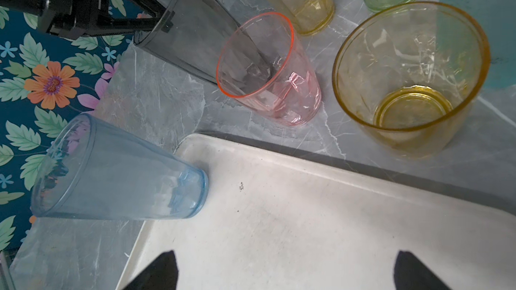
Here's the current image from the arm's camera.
Starting at the middle of the photo, does the path to the tall pale blue translucent tumbler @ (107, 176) head towards or away from the left border?
A. towards
B. away from
Answer:
A. towards
If someone slid the tall pale blue translucent tumbler farther out on the gripper's same side, would it move right or left as seen by the camera?
A. right
B. left
Answer:
B. left
